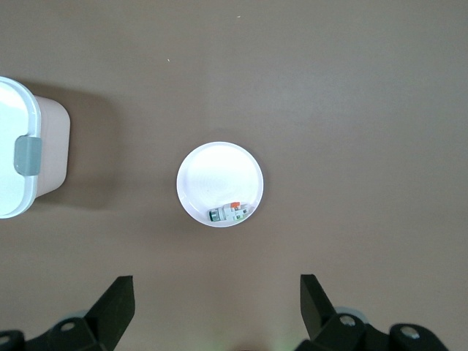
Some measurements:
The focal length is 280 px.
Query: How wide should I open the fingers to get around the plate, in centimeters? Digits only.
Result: 18.4
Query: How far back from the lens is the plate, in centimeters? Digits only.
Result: 61.2
